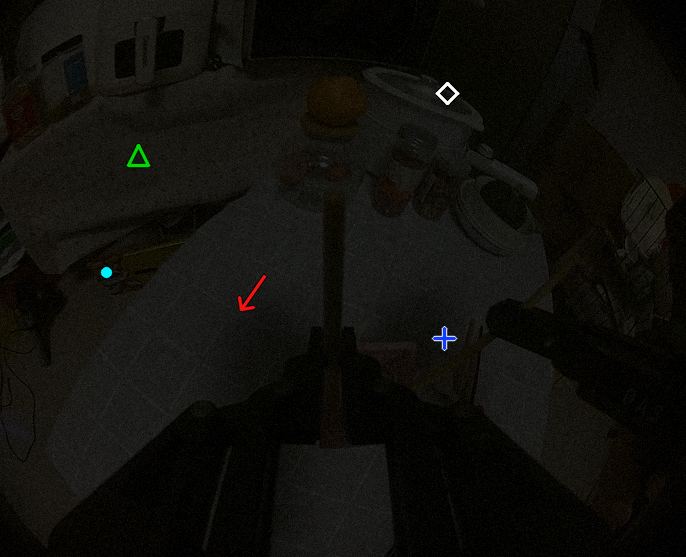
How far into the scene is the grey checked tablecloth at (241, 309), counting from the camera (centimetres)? 29
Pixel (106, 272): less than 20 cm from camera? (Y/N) N.
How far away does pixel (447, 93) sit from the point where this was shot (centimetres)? 41
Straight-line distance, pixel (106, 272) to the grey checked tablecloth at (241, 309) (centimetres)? 40
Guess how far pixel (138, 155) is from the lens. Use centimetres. 37
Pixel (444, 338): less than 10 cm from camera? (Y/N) N.
